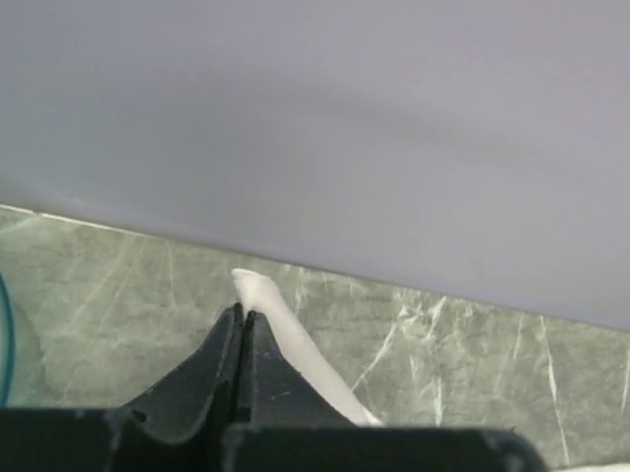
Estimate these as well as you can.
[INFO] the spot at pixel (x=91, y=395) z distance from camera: 262 millimetres.
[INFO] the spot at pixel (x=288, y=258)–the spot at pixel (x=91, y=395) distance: 140 millimetres.
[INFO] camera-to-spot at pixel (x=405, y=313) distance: 355 millimetres.
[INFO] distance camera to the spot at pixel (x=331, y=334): 328 millimetres.
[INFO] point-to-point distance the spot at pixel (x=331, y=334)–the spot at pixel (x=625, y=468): 244 millimetres.
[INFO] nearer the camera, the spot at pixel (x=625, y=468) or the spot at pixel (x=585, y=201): The spot at pixel (x=585, y=201).
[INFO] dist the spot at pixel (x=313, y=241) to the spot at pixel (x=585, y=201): 148 millimetres.
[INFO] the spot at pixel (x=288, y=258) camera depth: 332 millimetres.
